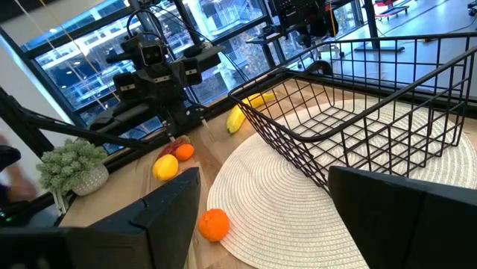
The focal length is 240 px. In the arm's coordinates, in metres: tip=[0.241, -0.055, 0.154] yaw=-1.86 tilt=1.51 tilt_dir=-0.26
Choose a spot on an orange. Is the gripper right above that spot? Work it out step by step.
Orange: pixel (214, 223)
Going straight down, the gripper lands: below the picture
Offset right in the picture ≈ -0.112 m
Offset up in the picture ≈ 0.145 m
Picture right, in the arm's axes = (cos(yaw), sin(yaw)) = (cos(-1.86), sin(-1.86)) = (-0.285, -0.958)
Picture up, in the arm's axes = (-sin(yaw), cos(yaw)) = (0.958, -0.285)
Move = offset right × picture right + offset up × picture up = -0.112 × (-0.285, -0.958) + 0.145 × (0.958, -0.285) = (0.171, 0.066) m
Target = tip + move = (0.241, -0.055) + (0.171, 0.066) = (0.412, 0.011) m
Length of the move = √(0.171² + 0.066²) = 0.183 m
Lined up (within 0.02 m)? 0.183 ≥ 0.02, so no
